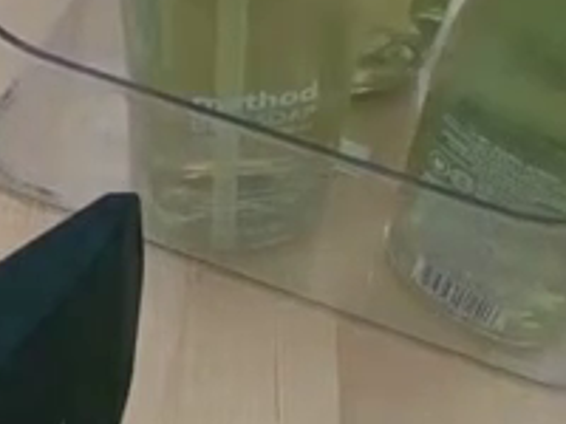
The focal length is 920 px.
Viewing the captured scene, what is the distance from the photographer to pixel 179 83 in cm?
22.7

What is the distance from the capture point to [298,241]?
28.8 centimetres

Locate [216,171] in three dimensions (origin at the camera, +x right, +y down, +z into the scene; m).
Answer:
(-0.018, -0.011, 0.246)

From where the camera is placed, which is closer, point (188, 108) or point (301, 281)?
point (188, 108)

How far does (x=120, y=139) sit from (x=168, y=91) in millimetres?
94

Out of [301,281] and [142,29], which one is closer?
[142,29]

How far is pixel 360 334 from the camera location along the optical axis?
0.936 feet

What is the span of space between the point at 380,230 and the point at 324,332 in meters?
0.038

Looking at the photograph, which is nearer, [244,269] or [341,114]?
[341,114]

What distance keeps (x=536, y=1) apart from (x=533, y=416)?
0.421ft

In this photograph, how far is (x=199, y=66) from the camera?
22.1cm

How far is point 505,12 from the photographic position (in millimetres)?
210

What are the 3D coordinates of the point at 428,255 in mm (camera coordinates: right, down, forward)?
(40, 11, 258)

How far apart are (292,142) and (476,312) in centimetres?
7.6

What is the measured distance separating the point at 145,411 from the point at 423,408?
0.258 feet

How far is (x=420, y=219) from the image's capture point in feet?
0.804

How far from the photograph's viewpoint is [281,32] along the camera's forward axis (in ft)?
0.707

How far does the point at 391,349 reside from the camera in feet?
0.930

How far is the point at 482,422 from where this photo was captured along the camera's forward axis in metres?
0.273

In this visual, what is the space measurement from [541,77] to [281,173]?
7.3cm

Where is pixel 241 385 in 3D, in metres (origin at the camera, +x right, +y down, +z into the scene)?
(-0.012, 0.049, 0.272)
